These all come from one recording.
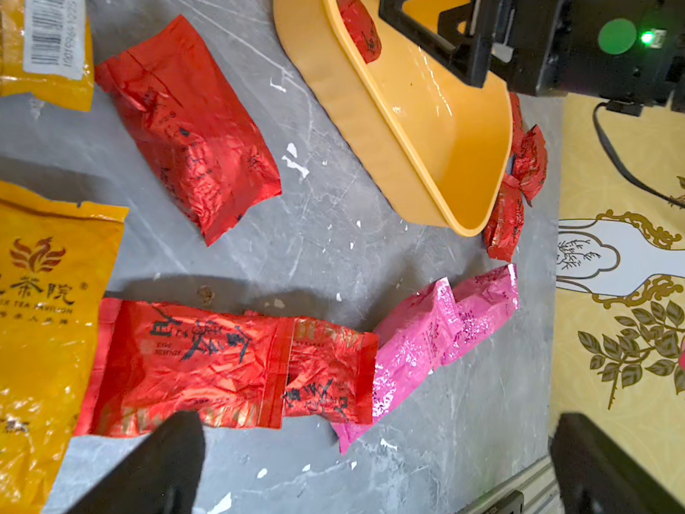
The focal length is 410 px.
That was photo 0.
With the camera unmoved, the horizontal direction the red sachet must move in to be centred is right.
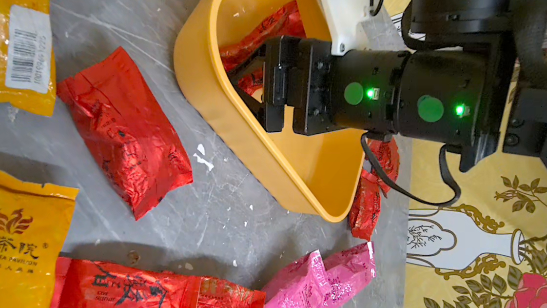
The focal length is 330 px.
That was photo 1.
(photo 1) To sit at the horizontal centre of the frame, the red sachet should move right.
